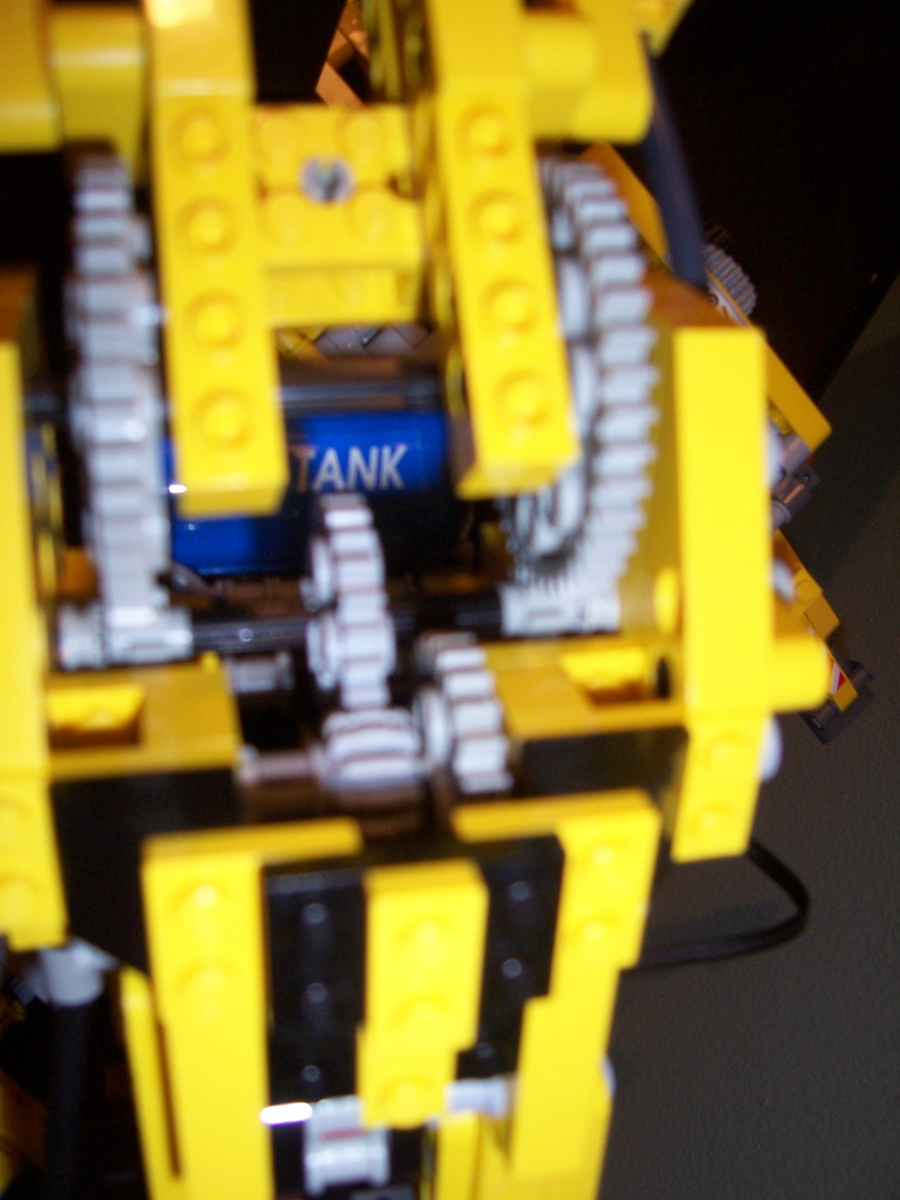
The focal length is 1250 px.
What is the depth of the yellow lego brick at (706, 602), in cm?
12.3
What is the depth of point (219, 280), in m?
0.100
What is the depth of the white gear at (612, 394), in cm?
12.3
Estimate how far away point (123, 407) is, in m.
0.112
